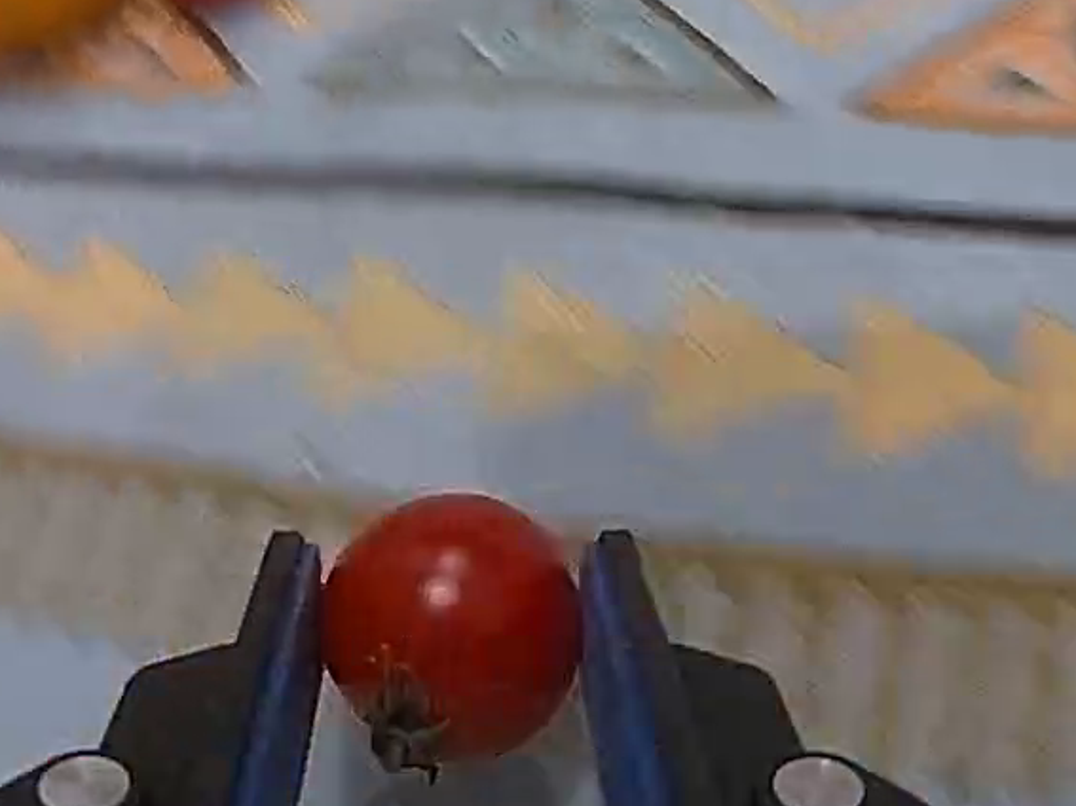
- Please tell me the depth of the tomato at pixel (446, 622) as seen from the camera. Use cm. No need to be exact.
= 11
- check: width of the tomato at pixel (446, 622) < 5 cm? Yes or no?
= yes
